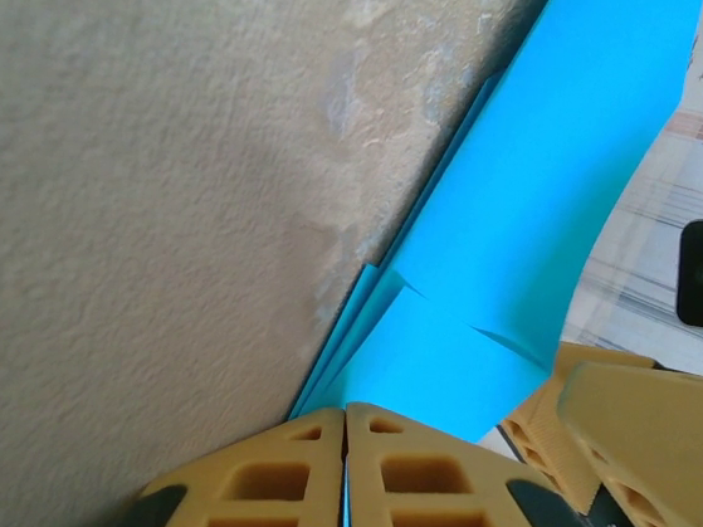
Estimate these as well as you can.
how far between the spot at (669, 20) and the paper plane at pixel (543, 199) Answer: 54 millimeters
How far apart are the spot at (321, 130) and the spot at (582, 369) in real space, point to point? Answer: 97 millimeters
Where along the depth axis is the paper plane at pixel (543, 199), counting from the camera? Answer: 116 millimeters
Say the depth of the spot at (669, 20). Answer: 118 millimeters
